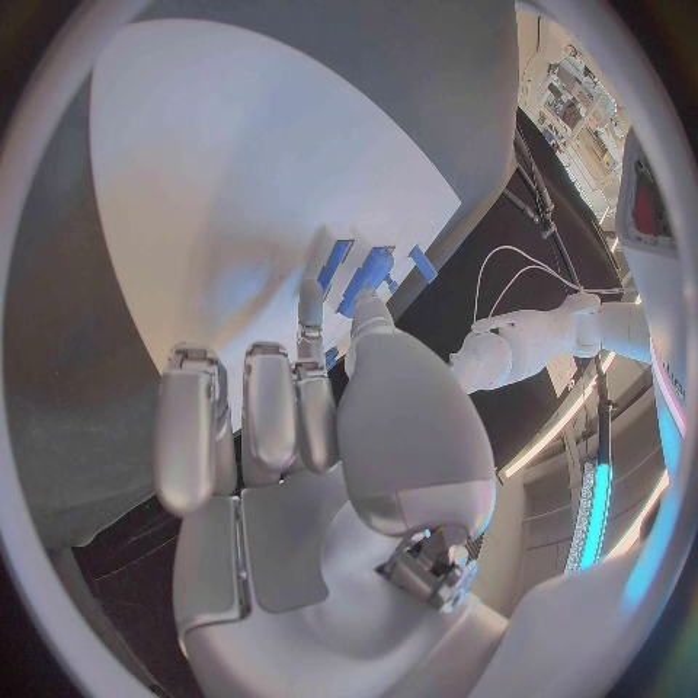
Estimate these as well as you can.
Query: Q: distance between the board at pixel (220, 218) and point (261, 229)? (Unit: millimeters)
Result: 22 millimeters
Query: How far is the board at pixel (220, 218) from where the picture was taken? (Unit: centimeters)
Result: 6.4 centimeters
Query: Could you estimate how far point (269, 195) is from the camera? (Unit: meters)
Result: 0.072 meters
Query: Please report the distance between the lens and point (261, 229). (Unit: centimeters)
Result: 8.3 centimeters
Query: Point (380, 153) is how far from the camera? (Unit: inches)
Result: 3.6 inches
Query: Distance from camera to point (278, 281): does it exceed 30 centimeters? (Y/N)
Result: N
